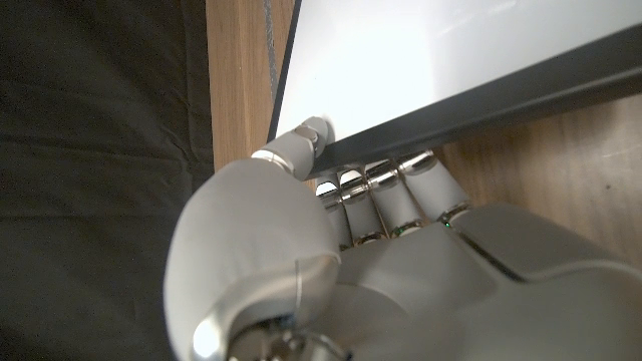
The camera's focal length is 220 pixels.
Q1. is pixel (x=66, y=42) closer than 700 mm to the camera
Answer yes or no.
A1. yes

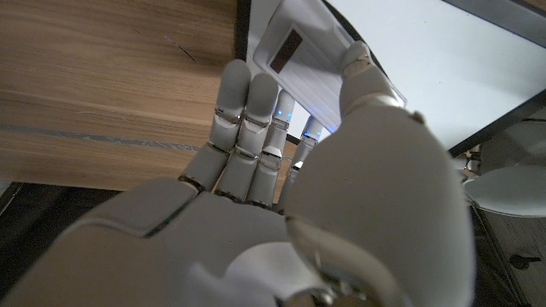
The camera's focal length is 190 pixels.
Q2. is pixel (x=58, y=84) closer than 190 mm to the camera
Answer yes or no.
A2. no

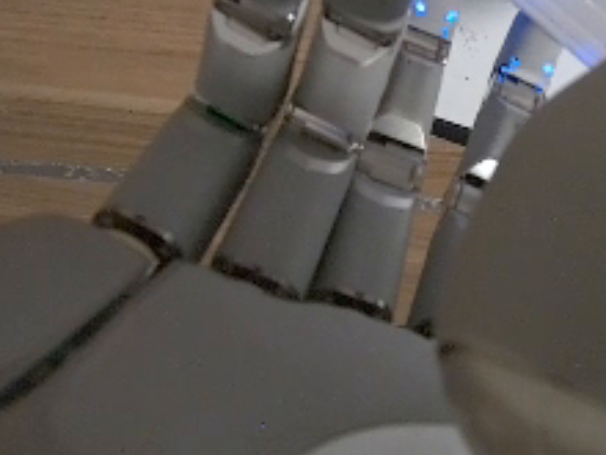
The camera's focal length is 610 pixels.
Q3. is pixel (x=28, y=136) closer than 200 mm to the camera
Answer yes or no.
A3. no

